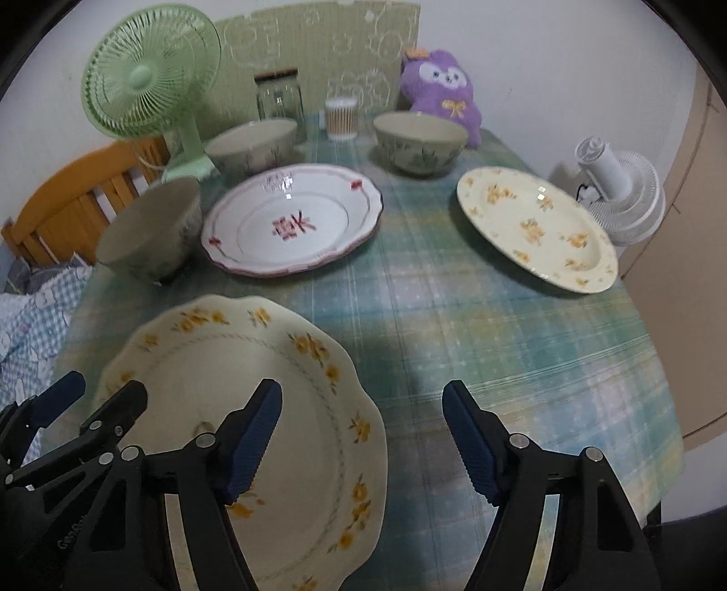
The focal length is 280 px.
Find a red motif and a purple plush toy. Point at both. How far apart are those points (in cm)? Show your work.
Red motif: at (286, 228), depth ≈ 26.5 cm
Purple plush toy: at (437, 89), depth ≈ 34.8 cm
Offset in the image plane ≈ 35.5 cm
Depth offset = 34.8 − 26.5 = 8.3 cm
Straight-line distance = √(offset in the image plane² + depth offset²) = √(35.5² + 8.3²) = 36.5 cm
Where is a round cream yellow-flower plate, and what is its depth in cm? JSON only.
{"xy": [306, 524], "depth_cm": 12.1}
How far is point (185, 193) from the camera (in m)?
0.226
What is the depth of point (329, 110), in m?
0.365
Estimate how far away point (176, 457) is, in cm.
6.2
